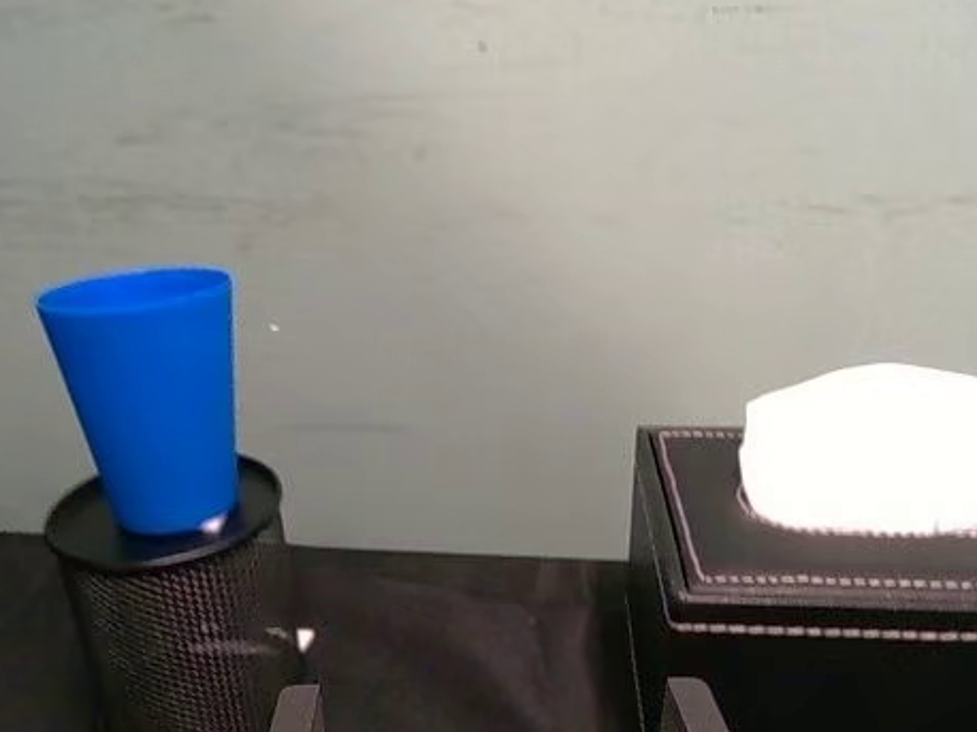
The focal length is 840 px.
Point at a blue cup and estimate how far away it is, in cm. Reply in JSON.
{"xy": [154, 395], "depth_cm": 26.4}
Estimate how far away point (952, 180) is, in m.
0.565
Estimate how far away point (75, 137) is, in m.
0.664
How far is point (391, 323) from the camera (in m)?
0.681
